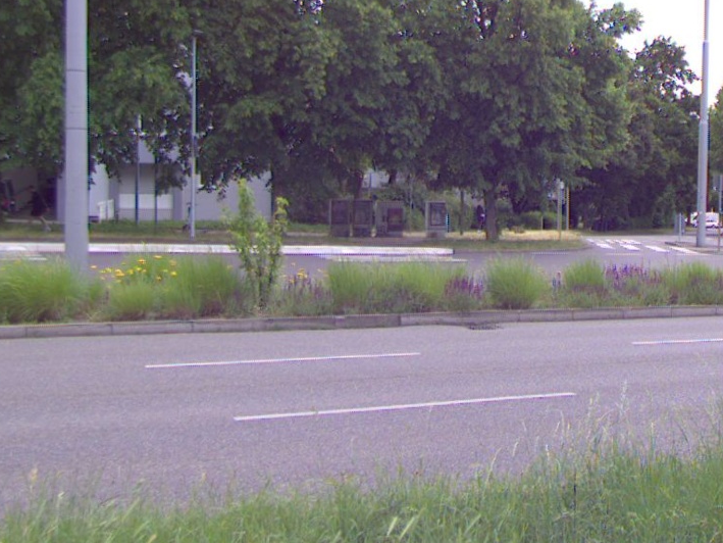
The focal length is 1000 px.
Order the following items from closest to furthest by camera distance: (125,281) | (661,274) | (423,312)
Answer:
(125,281), (423,312), (661,274)

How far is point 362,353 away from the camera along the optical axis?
11022 millimetres

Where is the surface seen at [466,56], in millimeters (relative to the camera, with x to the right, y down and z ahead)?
(3620, -7051, 33869)

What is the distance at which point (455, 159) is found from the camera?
39.8 meters

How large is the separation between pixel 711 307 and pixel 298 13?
61.4 ft

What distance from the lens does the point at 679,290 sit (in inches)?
689

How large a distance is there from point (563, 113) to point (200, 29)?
1204 cm

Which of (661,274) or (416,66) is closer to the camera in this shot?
(661,274)

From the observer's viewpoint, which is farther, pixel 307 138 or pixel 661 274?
pixel 307 138

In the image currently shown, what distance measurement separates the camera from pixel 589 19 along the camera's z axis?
3457 centimetres

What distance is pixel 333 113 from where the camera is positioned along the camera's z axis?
32989 millimetres

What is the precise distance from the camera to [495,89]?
32.9 m

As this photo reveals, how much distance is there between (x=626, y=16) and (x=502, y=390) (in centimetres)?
2916

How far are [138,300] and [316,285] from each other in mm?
2686

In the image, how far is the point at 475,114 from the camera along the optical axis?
34.6m

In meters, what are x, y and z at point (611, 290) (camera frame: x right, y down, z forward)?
(4.28, 0.31, 16.77)

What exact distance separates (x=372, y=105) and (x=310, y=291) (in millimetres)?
19065

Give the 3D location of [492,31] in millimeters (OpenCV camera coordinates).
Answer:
(4266, -7457, 31944)

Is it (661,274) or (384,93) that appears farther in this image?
(384,93)

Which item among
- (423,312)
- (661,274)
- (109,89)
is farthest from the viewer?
(109,89)

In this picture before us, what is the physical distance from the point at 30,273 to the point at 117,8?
2082 centimetres

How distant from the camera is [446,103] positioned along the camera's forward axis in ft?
112

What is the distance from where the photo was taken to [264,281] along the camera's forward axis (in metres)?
15.3
